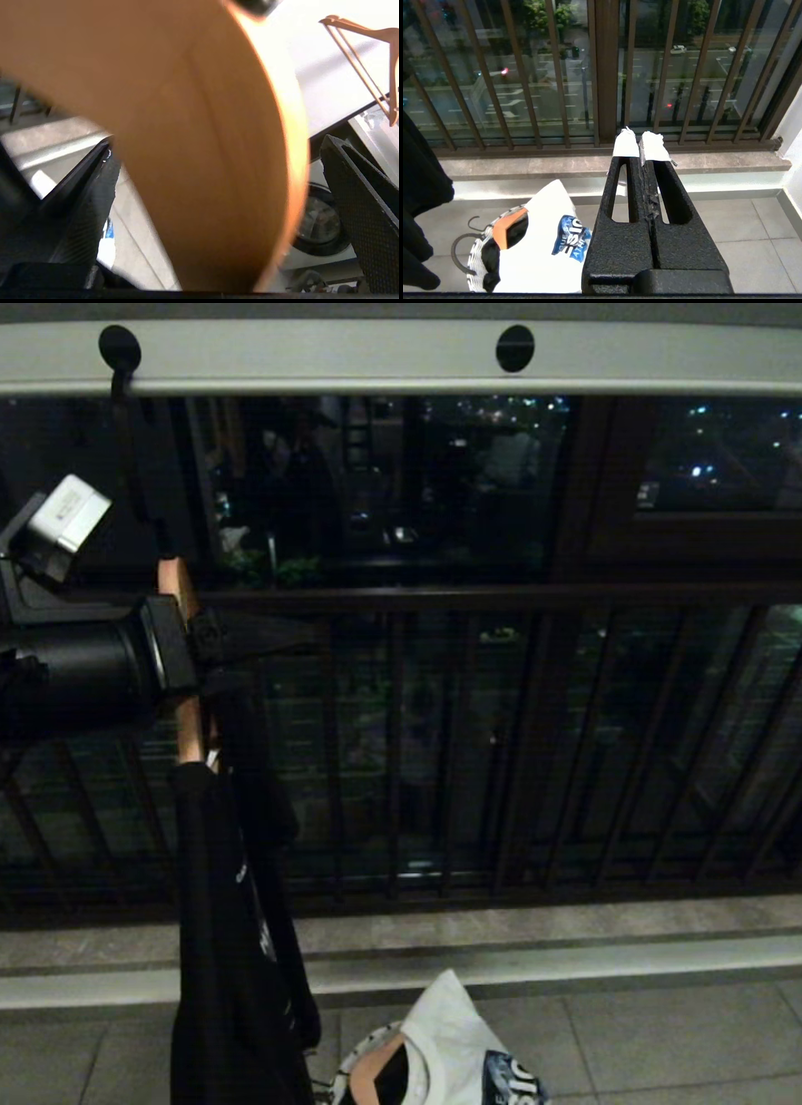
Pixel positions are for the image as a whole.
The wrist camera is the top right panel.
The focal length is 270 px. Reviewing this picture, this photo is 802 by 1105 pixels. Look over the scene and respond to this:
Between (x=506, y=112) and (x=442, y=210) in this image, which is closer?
(x=506, y=112)

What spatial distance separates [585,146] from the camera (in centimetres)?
119.0

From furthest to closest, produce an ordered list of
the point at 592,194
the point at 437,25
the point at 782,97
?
1. the point at 592,194
2. the point at 782,97
3. the point at 437,25

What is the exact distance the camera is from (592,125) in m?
1.17

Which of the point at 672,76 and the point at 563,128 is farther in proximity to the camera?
the point at 563,128

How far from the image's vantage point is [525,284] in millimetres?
788

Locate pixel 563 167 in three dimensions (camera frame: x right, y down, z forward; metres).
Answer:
(-0.164, 0.077, 1.173)

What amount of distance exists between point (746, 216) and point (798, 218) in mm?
214

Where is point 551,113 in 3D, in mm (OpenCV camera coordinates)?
(-205, -148, 1112)

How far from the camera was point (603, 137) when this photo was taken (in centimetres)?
117.6

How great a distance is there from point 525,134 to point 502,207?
41.1 cm

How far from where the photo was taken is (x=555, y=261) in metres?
0.80

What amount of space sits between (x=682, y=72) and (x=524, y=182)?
823 millimetres

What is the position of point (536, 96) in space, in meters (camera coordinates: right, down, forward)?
(-0.253, -0.205, 1.049)

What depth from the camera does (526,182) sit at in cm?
124.1

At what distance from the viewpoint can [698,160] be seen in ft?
3.82

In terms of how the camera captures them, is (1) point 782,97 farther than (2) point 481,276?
Yes

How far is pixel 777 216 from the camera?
123.5 cm

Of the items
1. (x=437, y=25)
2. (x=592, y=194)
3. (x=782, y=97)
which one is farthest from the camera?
(x=592, y=194)

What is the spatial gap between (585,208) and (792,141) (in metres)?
0.95

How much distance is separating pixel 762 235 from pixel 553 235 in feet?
3.09

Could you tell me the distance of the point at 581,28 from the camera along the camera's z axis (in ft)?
2.81

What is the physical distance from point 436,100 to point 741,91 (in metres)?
1.18
